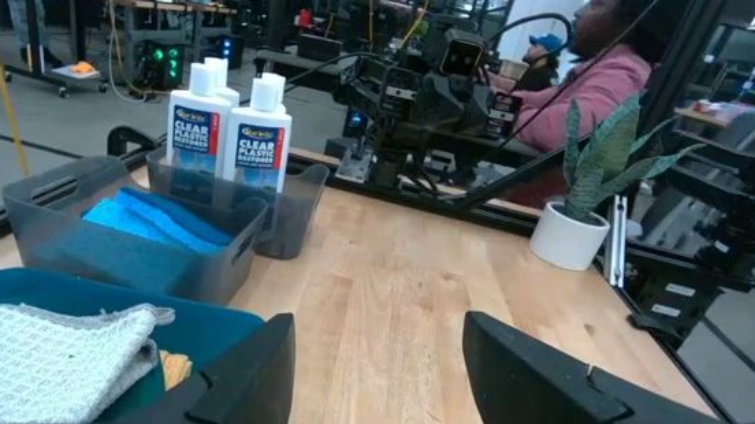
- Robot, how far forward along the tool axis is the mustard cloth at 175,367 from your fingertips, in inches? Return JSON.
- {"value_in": 5.2}
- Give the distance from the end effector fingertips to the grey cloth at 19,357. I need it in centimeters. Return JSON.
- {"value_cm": 18.3}
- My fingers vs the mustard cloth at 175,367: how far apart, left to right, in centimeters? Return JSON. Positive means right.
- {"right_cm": -10.8}
